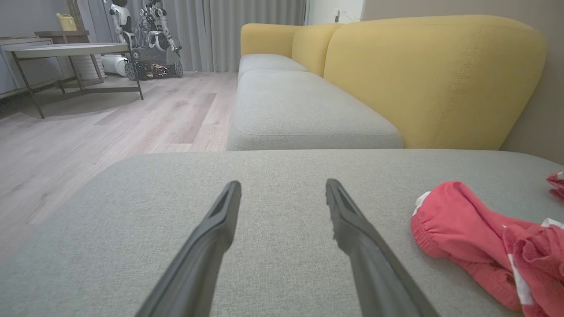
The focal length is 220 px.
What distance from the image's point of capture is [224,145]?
1281mm

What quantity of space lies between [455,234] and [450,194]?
0.186 ft

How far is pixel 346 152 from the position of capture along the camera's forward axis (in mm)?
461

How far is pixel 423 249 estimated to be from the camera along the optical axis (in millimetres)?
226

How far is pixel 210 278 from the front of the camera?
70 millimetres

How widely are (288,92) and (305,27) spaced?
5.598 feet

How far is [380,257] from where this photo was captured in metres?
0.064

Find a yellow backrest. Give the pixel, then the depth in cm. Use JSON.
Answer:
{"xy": [431, 74], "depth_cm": 63.6}

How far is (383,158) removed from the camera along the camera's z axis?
43.6cm

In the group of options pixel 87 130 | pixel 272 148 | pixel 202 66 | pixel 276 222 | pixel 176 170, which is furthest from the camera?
pixel 202 66

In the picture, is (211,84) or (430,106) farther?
(211,84)

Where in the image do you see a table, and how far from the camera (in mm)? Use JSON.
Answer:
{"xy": [65, 50], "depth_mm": 1416}

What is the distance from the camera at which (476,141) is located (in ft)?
2.156

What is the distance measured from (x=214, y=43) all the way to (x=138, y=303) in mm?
3861

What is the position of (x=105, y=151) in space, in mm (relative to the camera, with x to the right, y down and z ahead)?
(-966, -91, 1150)

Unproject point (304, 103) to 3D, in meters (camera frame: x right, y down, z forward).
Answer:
(0.083, -0.234, 0.782)

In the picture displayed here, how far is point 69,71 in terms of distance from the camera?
6.826 ft

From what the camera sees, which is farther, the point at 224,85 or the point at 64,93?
the point at 224,85

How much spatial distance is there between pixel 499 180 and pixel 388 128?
369mm
